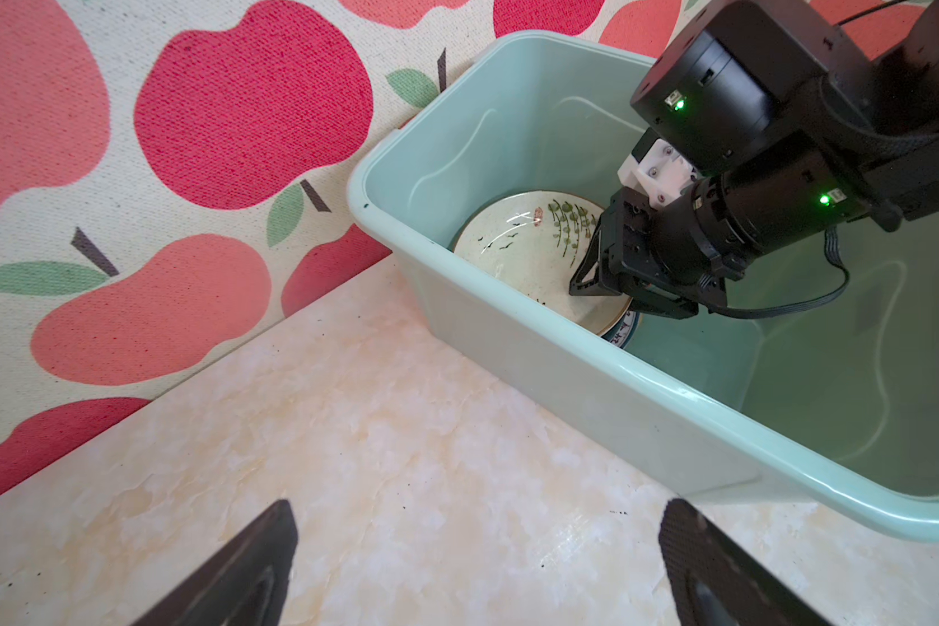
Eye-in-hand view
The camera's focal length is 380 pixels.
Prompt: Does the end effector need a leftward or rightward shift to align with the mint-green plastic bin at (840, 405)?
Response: right

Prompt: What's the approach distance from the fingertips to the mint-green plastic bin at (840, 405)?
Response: 13 centimetres

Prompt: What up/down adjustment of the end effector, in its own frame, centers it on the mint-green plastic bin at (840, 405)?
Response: 8 centimetres down

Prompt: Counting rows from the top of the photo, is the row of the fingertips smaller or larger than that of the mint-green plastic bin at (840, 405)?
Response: larger

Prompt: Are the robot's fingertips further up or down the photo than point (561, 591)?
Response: up

